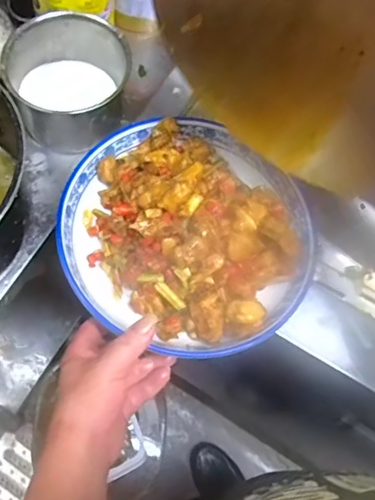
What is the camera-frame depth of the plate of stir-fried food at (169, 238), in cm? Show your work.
Edges: (55, 236), (312, 236)
True span across the line of sight ≈ 25.5 cm
Span in pixels = 312 - 55 = 257 px
Focal length ≈ 500 px
Depth = focal length · true span / span in pixels = 500 · 25.5 / 257 = 49.6 cm
